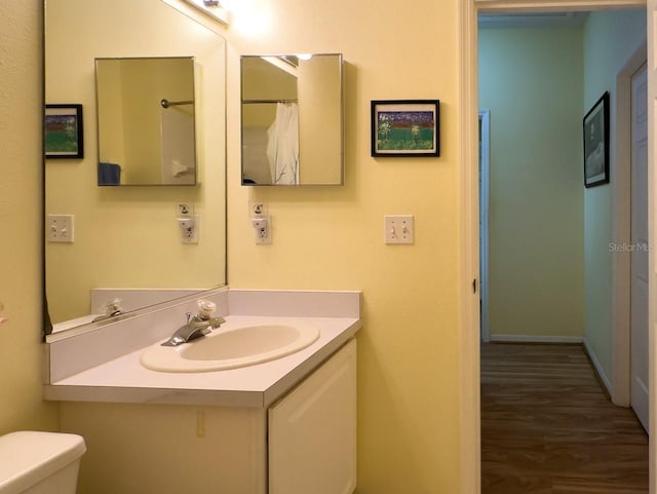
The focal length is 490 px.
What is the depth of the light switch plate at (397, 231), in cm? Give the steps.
Endpoints: (399, 214), (399, 244)
Actual size ≈ 11.3 cm
Apparent size = 244 − 214 = 30 px
Distance from the camera = focal length × actual size ÷ apparent size = 490 × 11.3 ÷ 30 = 184.6 cm
